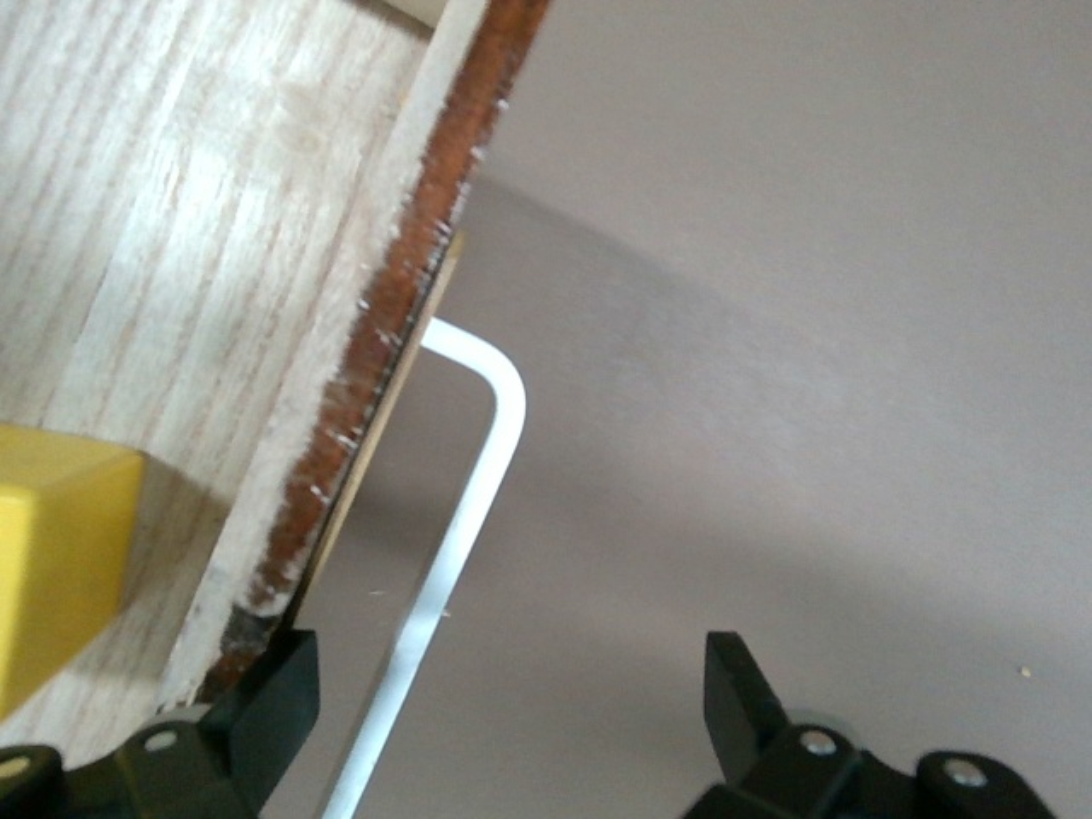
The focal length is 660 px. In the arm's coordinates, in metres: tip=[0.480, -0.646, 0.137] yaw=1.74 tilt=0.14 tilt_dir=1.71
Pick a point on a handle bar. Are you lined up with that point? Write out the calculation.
Handle bar: pixel (470, 495)
Going straight down, the gripper lands at: (484, 524)
Gap right in the image ≈ -0.007 m
Gap up in the image ≈ 0.014 m
Image right, in the arm's axes = (cos(yaw), sin(yaw)) = (cos(1.74), sin(1.74)) = (-0.168, 0.986)
Image up, in the arm's axes = (-sin(yaw), cos(yaw)) = (-0.986, -0.168)
Move = gap right · image right + gap up · image up = -0.007 · (-0.168, 0.986) + 0.014 · (-0.986, -0.168) = (-0.013, -0.009) m
Target = tip + move = (0.480, -0.646) + (-0.013, -0.009) = (0.467, -0.655) m
Distance to move = √((-0.013)² + (-0.009)²) = 0.016 m
Lined up (within 0.02 m)? 0.016 < 0.02, so yes
